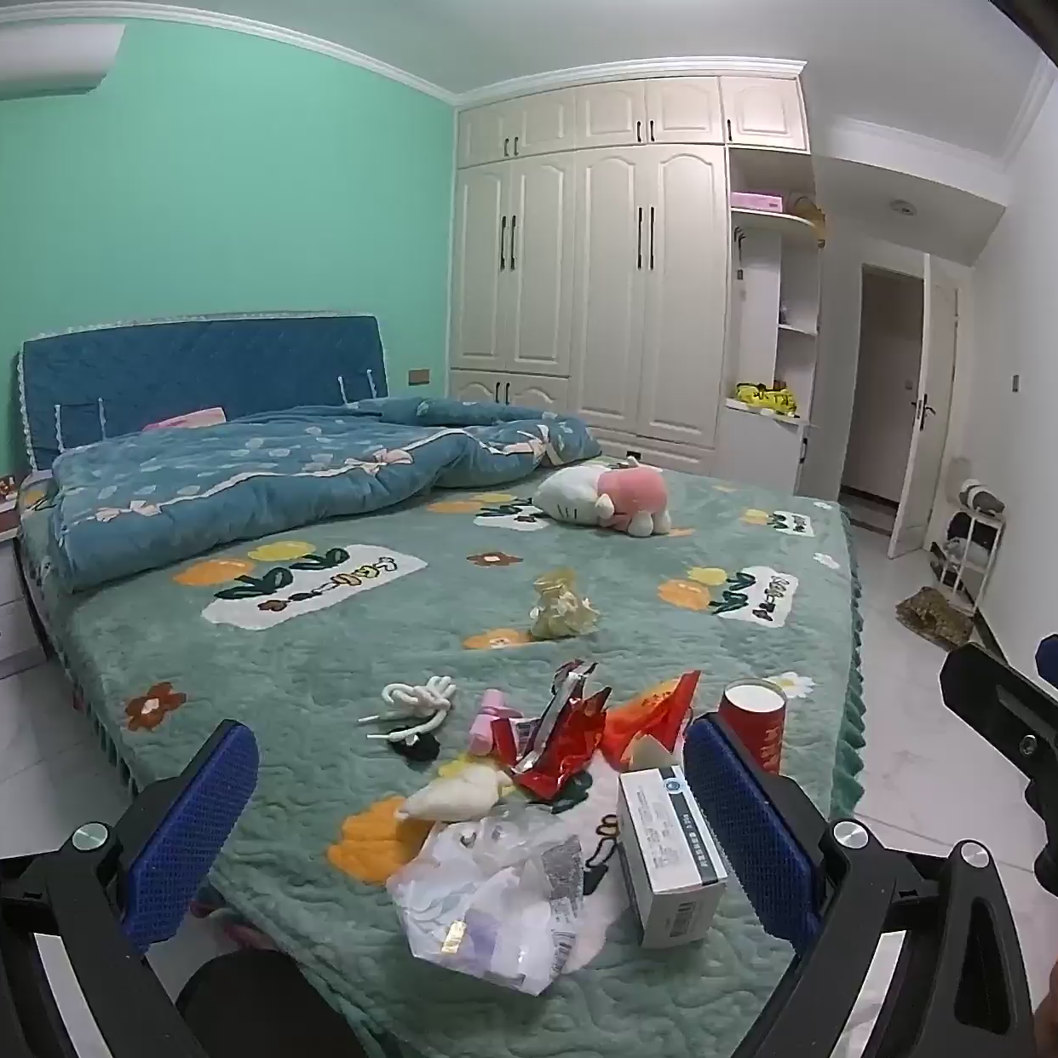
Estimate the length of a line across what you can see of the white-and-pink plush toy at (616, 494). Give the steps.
Actual size ≈ 24.5 cm
Opposite edges: (545, 479), (666, 505)
Apparent size = √((666 - 545)² + (505 - 479)²) = 124 px
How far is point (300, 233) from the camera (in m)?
1.93
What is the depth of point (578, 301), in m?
2.33
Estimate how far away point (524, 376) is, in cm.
268.3
